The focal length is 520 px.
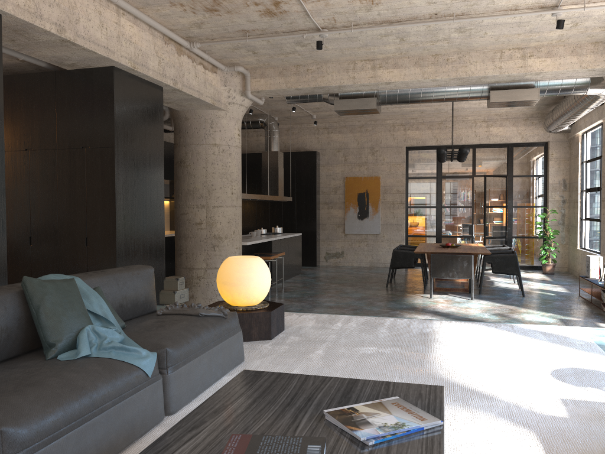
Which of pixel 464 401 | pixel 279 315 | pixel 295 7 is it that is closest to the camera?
pixel 464 401

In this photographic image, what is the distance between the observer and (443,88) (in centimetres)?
800

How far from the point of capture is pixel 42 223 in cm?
580

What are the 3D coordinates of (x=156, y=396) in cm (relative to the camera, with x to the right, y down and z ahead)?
(-71, 82, 254)

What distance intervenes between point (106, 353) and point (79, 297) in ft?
1.20

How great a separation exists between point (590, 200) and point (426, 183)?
3.89 meters

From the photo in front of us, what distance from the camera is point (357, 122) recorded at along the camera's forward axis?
13.7m

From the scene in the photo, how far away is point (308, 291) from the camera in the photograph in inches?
378

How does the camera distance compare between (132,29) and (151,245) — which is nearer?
(132,29)

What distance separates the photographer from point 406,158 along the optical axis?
1362 cm

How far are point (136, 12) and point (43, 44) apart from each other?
1.07 m

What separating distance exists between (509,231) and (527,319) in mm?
6347

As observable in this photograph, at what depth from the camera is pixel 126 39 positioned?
549cm

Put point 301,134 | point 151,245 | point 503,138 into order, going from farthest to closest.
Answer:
point 301,134, point 503,138, point 151,245

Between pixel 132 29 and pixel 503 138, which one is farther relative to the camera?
pixel 503 138

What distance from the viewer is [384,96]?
8257 millimetres

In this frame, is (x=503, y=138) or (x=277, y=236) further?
(x=503, y=138)

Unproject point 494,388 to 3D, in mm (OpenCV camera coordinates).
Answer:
(1129, 945, 3076)

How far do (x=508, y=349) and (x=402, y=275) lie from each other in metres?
8.06

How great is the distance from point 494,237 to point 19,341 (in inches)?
474

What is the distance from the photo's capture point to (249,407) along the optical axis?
196 cm

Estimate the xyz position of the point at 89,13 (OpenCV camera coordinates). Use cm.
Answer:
(-200, -200, 491)

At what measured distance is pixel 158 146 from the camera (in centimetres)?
637
